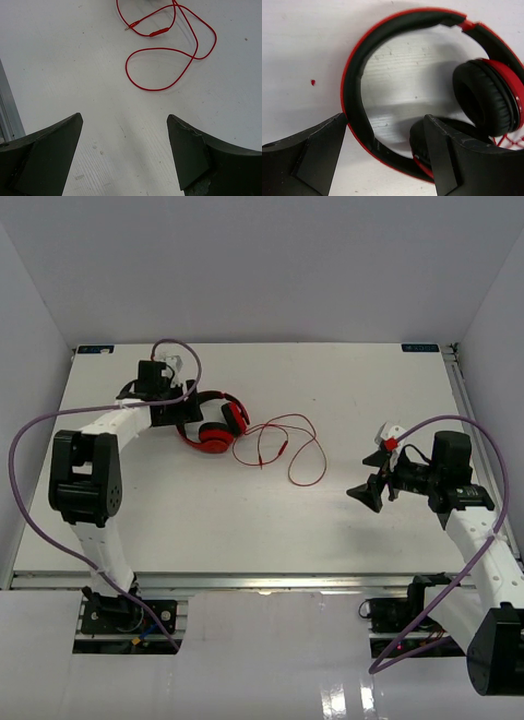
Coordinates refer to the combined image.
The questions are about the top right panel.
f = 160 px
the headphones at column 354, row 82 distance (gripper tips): 4.8 centimeters.
